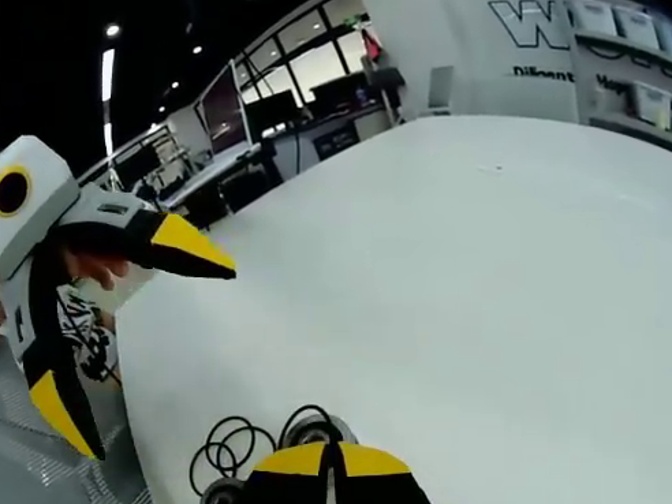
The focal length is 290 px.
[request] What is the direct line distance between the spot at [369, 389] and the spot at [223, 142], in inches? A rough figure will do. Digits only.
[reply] 32
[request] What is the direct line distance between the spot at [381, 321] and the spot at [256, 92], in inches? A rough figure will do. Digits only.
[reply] 184
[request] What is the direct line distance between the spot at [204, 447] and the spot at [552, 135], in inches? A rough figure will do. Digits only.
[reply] 34
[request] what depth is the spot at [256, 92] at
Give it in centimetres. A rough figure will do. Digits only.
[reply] 390
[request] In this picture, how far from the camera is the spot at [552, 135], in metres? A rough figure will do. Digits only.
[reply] 0.53
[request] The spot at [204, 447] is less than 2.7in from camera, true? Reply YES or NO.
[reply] NO
